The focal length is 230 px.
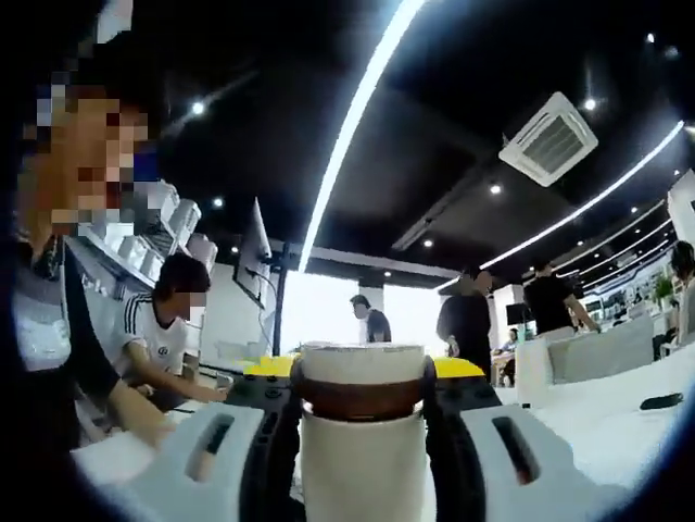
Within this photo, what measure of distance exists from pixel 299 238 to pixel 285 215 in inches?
26.13

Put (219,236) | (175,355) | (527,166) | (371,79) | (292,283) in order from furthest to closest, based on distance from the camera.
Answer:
(292,283) > (219,236) > (527,166) > (371,79) > (175,355)

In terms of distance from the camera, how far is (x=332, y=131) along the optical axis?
213.5cm

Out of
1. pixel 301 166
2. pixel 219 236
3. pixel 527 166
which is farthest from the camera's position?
pixel 219 236

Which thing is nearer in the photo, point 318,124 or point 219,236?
point 318,124

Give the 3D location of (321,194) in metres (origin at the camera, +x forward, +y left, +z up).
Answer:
(2.401, 0.400, 0.643)

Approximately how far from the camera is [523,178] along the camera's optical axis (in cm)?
238.6

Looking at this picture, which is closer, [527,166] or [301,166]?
[527,166]

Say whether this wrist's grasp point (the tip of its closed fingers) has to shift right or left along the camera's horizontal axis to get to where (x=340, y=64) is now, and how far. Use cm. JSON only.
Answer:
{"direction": "left", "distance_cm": 17.3}

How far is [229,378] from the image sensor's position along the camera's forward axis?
5.084 ft

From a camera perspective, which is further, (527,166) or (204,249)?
(204,249)

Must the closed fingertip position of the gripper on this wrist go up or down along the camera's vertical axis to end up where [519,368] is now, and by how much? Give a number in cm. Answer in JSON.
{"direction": "down", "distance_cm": 27.4}

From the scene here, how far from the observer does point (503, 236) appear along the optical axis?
367.3 centimetres

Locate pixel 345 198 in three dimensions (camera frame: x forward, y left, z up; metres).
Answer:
(3.146, 0.184, 0.772)

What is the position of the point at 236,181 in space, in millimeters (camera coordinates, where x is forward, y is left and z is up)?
(2749, 1707, 1009)

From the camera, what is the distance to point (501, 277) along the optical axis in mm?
5179

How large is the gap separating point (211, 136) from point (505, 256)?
5.387 meters

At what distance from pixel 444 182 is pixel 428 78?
142.8 centimetres

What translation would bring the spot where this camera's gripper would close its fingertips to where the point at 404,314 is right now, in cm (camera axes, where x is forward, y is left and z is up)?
(511.8, -106.7, -139.4)

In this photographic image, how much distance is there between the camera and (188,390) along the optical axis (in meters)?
0.442

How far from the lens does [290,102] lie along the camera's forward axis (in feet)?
5.949

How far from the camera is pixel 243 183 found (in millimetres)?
2797

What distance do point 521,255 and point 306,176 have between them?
4574mm

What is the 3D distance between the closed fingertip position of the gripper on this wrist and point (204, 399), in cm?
65.3

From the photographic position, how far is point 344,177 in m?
2.796

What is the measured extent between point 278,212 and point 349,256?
5.685 ft

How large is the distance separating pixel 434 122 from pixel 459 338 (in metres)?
2.028
